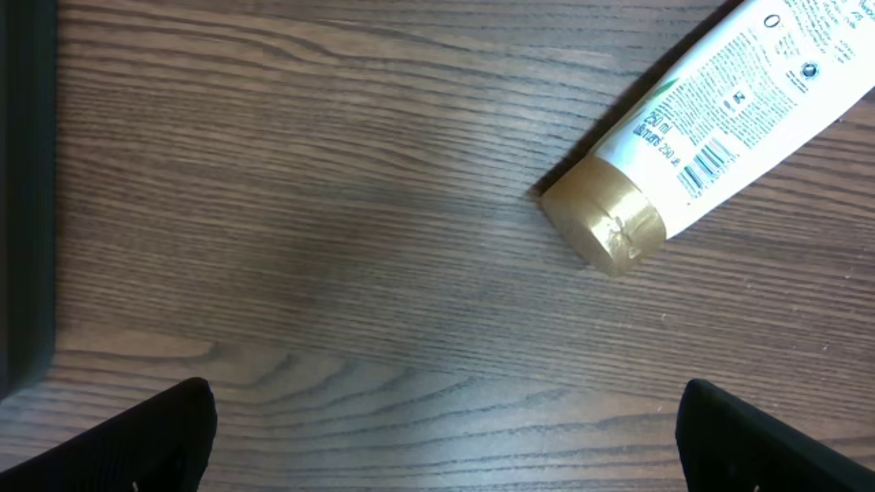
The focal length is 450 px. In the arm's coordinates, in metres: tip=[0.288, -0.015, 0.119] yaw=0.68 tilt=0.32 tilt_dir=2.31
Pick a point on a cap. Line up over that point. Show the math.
Cap: at (603, 213)
Spot straight below the gripper: (442, 280)
Error right in the image ≈ 0.061 m
Error up in the image ≈ 0.037 m
Image right, in the arm's axes = (cos(yaw), sin(yaw)) = (cos(0.68), sin(0.68)) = (0.778, 0.629)
Image up, in the arm's axes = (-sin(yaw), cos(yaw)) = (-0.629, 0.778)
Move = error right × image right + error up × image up = 0.061 × (0.778, 0.629) + 0.037 × (-0.629, 0.778) = (0.024, 0.067) m
New position = tip + move = (0.288, -0.015) + (0.024, 0.067) = (0.312, 0.052) m
Distance to move = √(0.024² + 0.067²) = 0.071 m
Lined up before moving (within 0.02 m)? 0.071 ≥ 0.02, so no
